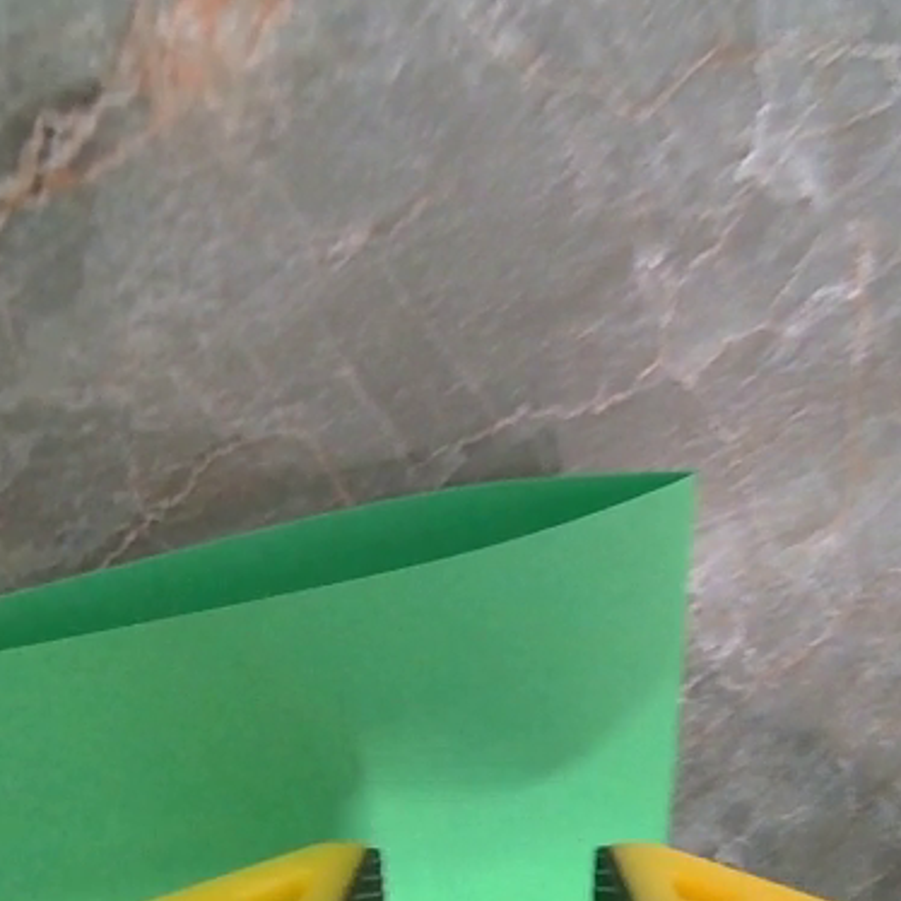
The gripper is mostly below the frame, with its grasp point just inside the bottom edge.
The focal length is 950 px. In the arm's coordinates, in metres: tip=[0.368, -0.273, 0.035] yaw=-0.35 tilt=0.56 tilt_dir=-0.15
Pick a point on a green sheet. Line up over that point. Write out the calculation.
Green sheet: at (434, 675)
Where the gripper would land: (404, 791)
Gap right in the image ~ 0.005 m
Gap up in the image ~ 0.013 m
Image right, in the arm's axes = (cos(yaw), sin(yaw)) = (cos(-0.35), sin(-0.35)) = (0.939, -0.343)
Image up, in the arm's axes = (-sin(yaw), cos(yaw)) = (0.343, 0.939)
Move = gap right * image right + gap up * image up = 0.005 * (0.939, -0.343) + 0.013 * (0.343, 0.939) = (0.009, 0.010) m
Target = tip + move = (0.368, -0.273) + (0.009, 0.010) = (0.377, -0.263) m
Length of the move = sqrt(0.009**2 + 0.010**2) = 0.013 m
Lined up before the move (within 0.02 m)? 0.013 < 0.02, so yes
